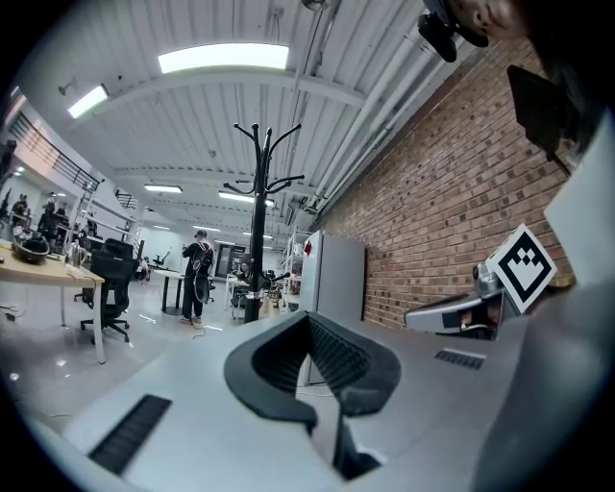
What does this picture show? It shows a fisheye view over a gripper into a large indoor workspace with desks, a coat stand, people and a brick wall.
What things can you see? I can see a black coat stand, a brick wall, a grey cabinet, desks, an office chair, ceiling lights, a black-and-white marker and some people.
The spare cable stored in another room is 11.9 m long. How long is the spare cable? 11.9 m
The point at (316, 296) from the coat rack seen at (258, 230), distance? In feet, please. Use a full sentence. The point at (316, 296) and the coat rack seen at (258, 230) are 3.1 ft apart.
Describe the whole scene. A wide, fisheye view shows a bright workshop or office with a white ceiling, long lights and a brick wall on the right. A black coat stand rises near the middle, with a grey cabinet beside it and desks and a black chair to the left. A person in dark clothes stands further back, and black gripper jaws are in the foreground.
From where this photo was taken, how far away is the point at (333, 271)? In feet, please. Use a full sentence. Measured from the camera, the point at (333, 271) is 4.4 ft away.
